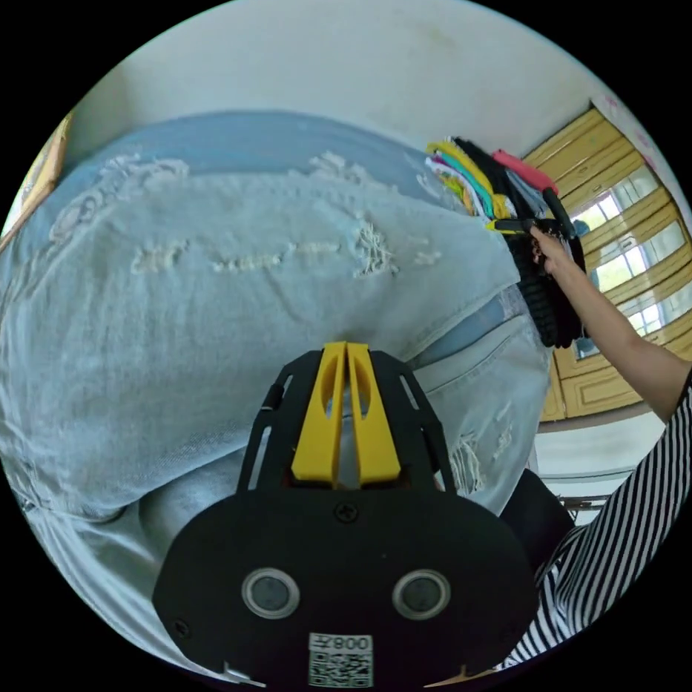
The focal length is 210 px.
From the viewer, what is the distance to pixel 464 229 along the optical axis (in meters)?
0.521

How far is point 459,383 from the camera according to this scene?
280 mm

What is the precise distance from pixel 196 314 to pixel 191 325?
0.039 feet

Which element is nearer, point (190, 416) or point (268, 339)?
point (190, 416)

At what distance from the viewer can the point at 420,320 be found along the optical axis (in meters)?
0.300

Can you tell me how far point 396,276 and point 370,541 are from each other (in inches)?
12.71

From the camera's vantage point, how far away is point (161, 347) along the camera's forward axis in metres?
0.146

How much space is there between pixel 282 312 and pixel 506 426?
429 millimetres

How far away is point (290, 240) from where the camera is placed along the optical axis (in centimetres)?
24.5

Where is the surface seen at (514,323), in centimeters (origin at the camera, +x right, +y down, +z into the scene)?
(47.0, -7.0, 46.8)

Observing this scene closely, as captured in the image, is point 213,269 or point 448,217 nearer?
point 213,269

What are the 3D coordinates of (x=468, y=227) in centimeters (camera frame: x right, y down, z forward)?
(39.2, -38.6, 54.2)

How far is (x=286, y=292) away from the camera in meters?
0.221

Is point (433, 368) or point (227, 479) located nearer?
point (227, 479)

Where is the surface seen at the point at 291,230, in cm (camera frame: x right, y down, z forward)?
(-7.2, -15.6, 25.1)

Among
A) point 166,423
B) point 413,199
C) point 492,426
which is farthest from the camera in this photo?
point 413,199

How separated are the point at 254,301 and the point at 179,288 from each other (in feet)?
0.278

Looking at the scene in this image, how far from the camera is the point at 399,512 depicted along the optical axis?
4.5 centimetres

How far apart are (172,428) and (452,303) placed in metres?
0.436

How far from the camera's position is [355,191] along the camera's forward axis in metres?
0.346

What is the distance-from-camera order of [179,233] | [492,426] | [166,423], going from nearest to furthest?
1. [166,423]
2. [179,233]
3. [492,426]

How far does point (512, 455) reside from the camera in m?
0.291

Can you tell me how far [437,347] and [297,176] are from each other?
377 millimetres
